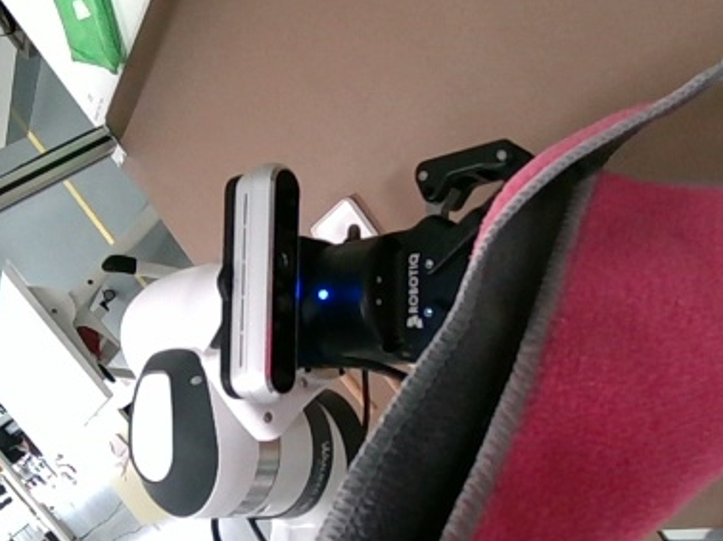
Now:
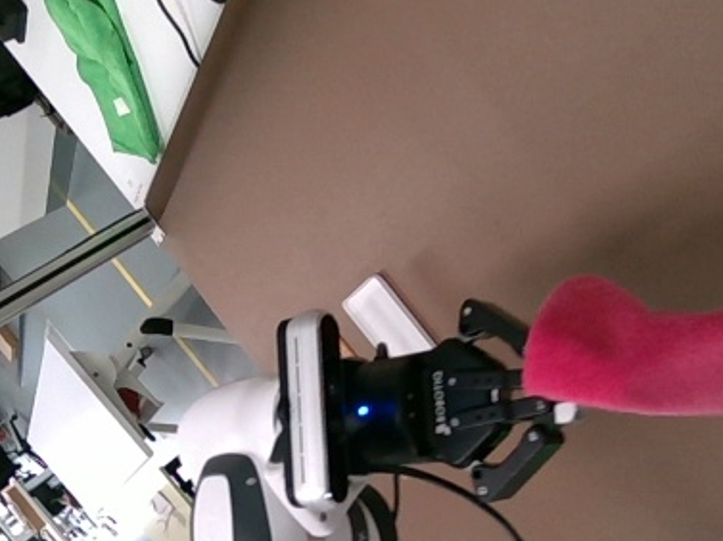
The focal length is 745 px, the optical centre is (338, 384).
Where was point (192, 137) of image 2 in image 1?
[158, 41]
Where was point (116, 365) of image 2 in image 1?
[75, 303]
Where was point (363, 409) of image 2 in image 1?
[323, 293]
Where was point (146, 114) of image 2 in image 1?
[108, 19]
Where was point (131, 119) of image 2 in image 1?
[91, 24]
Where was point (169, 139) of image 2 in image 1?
[133, 44]
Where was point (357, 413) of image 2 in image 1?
[316, 297]
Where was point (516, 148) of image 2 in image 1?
[503, 53]
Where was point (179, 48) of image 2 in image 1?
out of view
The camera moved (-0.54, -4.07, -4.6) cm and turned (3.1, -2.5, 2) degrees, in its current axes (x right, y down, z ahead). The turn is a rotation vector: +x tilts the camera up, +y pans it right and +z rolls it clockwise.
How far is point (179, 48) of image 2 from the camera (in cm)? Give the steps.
Match in image 1: out of view, so can't triangulate
Estimated depth ≈ 102.9 cm
